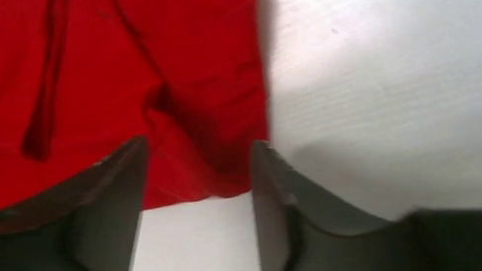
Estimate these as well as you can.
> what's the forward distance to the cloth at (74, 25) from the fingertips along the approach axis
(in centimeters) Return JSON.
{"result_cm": 9.6}
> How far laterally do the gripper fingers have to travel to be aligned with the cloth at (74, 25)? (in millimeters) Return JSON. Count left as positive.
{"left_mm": 76}
